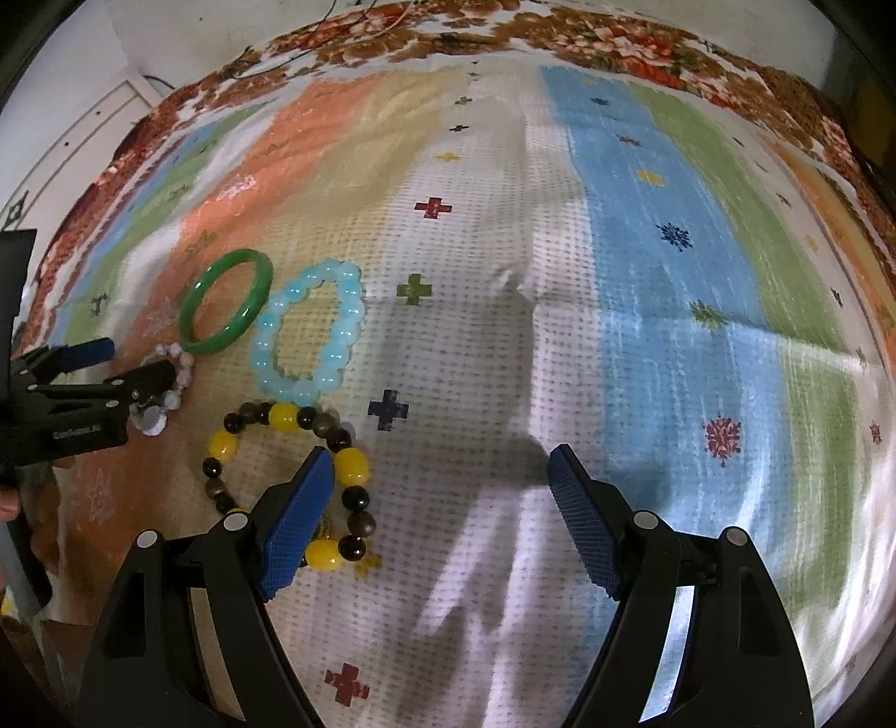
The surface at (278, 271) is 0.0cm above the bed.
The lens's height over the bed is 12.3cm.
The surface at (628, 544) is 4.0cm above the bed.
